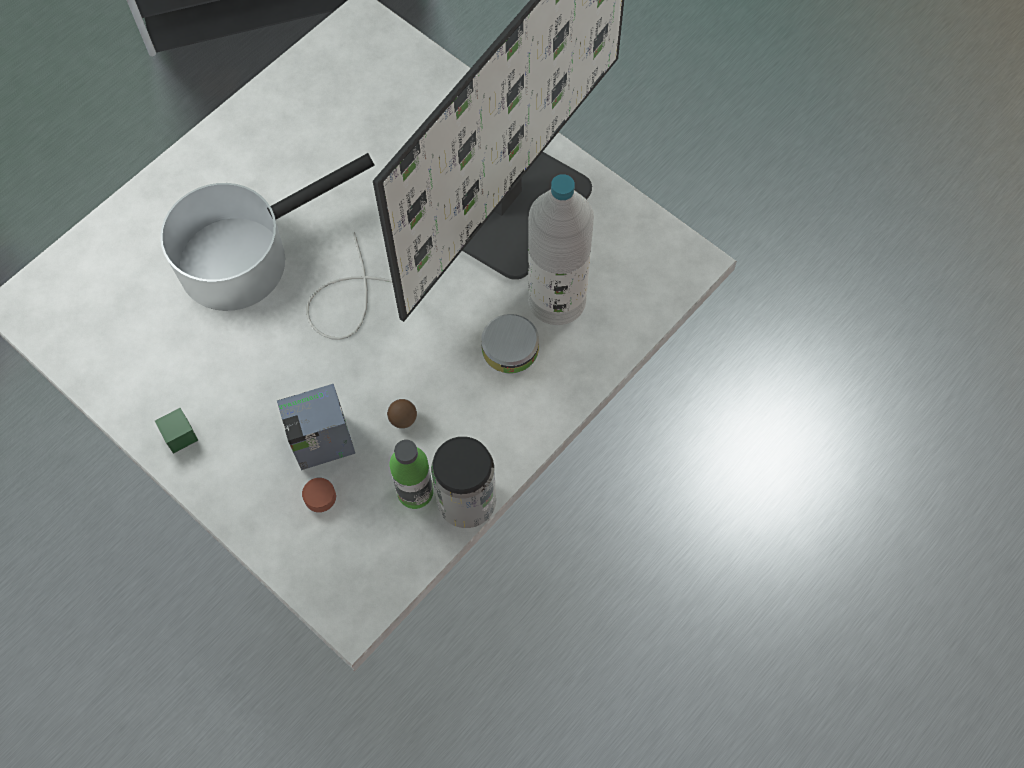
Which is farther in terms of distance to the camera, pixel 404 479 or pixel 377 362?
pixel 377 362

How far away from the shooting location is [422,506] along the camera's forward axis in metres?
1.76

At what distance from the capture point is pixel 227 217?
1955mm

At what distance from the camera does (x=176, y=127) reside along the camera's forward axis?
3167 mm

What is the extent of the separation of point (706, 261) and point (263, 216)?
685 mm

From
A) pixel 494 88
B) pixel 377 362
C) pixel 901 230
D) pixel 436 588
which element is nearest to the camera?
pixel 494 88

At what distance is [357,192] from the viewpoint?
198.2 cm

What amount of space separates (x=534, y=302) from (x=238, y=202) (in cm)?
48.4

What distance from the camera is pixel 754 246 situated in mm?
3006

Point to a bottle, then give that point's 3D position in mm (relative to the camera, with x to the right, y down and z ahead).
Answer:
(559, 253), at (64, -176, 1689)

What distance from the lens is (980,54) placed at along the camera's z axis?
324.0cm

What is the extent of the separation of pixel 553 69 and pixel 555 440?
0.53 m

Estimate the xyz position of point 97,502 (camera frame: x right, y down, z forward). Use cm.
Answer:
(-91.1, 26.1, 274.9)

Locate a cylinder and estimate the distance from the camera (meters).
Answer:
(319, 495), 1.748 meters

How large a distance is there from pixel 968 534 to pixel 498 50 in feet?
5.52

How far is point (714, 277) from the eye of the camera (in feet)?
6.27

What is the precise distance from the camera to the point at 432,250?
174.6 cm

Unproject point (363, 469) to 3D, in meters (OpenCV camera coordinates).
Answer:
(-0.212, 0.122, 1.786)

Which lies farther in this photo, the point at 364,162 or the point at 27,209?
the point at 27,209
